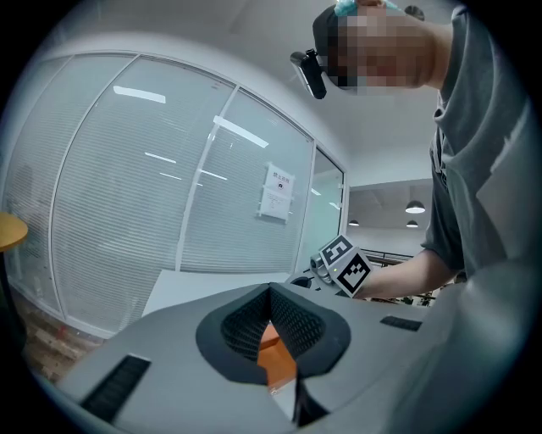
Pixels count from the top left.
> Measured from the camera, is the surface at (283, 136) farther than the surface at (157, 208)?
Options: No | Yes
Yes
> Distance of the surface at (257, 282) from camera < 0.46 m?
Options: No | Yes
No
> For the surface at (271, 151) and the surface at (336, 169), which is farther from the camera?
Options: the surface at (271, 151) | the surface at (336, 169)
the surface at (336, 169)
